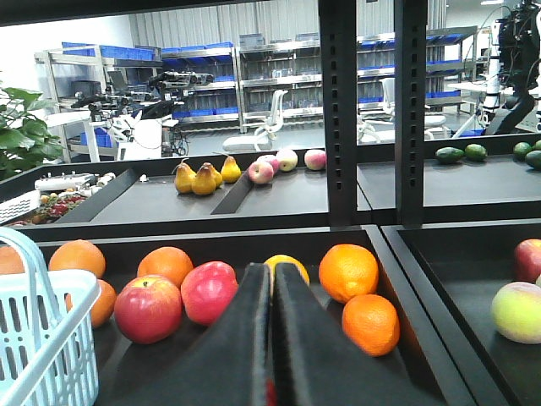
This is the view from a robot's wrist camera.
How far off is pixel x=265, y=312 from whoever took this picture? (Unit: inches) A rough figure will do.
~4 in.
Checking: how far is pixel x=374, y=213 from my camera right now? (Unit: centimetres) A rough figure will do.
~86 cm.
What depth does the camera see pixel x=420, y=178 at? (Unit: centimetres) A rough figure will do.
~76 cm.
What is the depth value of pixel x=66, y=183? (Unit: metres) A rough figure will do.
~1.42 m.
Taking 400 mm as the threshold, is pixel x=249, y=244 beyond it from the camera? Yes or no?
Yes.
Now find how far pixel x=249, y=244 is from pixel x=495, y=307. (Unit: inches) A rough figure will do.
~16 in.
